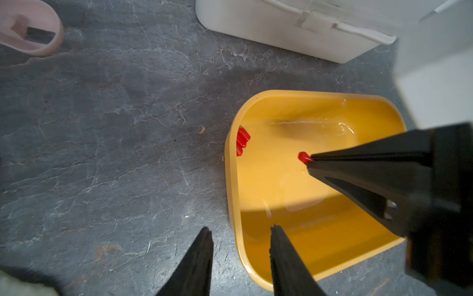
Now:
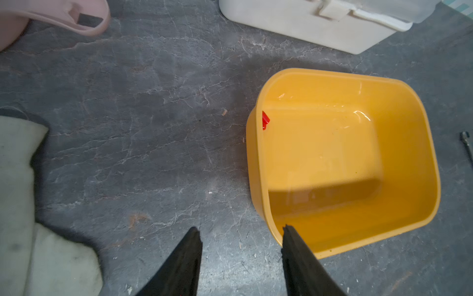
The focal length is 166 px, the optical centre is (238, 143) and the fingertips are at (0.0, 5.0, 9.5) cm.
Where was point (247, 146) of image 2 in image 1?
[226, 165]
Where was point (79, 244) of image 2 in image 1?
[38, 285]
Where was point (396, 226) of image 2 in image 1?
[378, 245]
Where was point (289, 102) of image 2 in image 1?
[271, 118]
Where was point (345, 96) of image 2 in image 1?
[329, 111]
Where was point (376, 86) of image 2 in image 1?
[360, 103]
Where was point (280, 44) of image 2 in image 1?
[263, 53]
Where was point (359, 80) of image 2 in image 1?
[342, 98]
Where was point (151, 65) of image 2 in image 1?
[119, 81]
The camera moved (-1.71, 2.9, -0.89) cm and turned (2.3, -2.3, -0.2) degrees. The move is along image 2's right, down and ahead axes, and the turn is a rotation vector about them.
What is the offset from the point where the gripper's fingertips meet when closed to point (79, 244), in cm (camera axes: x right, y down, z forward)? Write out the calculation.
Same point in image 1: (38, 285)
Lens distortion: small
Without the rotation = (38, 285) rotated by (-2.3, 2.3, 0.2) degrees = (47, 289)
Shift in y = 289 − 244 = 45 px
Pixels from centre = 289 − 143 = 146 px
Depth = (focal length × move down − pixels from centre × move ahead) / shift = (166 × 2.9 − 146 × (-0.89)) / 45 = (481.4 − (-129.94)) / 45 = 611.34 / 45 = 13.6 cm
Right of the camera ≈ -13.1 cm
Down from the camera ≈ 7.8 cm
Offset = (right, down, depth) − fingertips = (-13.1, 7.8, 13.6) − (0.0, 5.0, 9.5) = (-13.1, 2.8, 4.1) cm
Between the fingers? no
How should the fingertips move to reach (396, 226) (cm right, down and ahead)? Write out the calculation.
Same point in image 1: (378, 245)
Lens distortion: small
Without the rotation = (378, 245) rotated by (-2.3, 2.3, 0.2) degrees = (393, 259)
Shift in y = 259 − 226 = 33 px
Pixels from centre = 259 − 143 = 116 px
Depth = (focal length × move down − pixels from centre × move ahead) / shift = (166 × 2.9 − 116 × (-0.89)) / 33 = (481.4 − (-103.24)) / 33 = 584.64 / 33 = 17.7 cm
Right of the camera ≈ 16.9 cm
Down from the camera ≈ 8.3 cm
Offset = (right, down, depth) − fingertips = (16.9, 8.3, 17.7) − (0.0, 5.0, 9.5) = (16.9, 3.3, 8.2) cm
Between the fingers? no
